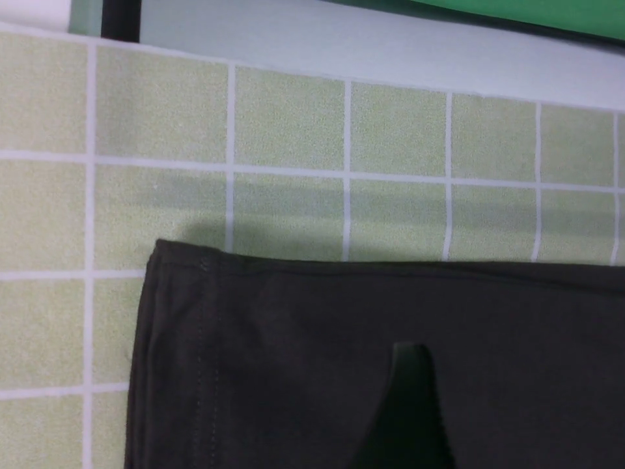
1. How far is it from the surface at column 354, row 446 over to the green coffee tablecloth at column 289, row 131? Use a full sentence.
The surface at column 354, row 446 and the green coffee tablecloth at column 289, row 131 sit about 12.7 cm from each other.
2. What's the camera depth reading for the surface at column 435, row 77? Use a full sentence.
The estimated depth of the surface at column 435, row 77 from the camera is 24.8 cm.
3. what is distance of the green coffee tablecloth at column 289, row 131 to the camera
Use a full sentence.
The depth of the green coffee tablecloth at column 289, row 131 is 22.6 cm.
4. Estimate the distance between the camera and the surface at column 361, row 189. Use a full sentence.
Judging by eye, the surface at column 361, row 189 is 23.5 cm from the camera.
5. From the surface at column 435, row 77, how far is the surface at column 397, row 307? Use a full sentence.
The surface at column 397, row 307 lies at a distance from the surface at column 435, row 77 of about 9.9 cm.
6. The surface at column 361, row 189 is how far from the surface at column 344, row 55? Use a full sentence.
distance from the surface at column 344, row 55 to the surface at column 361, row 189 is roughly 5.4 cm
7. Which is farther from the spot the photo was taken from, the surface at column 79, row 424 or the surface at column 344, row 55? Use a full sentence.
Comparing the surface at column 79, row 424 with the surface at column 344, row 55, the object at greater depth is the surface at column 344, row 55.
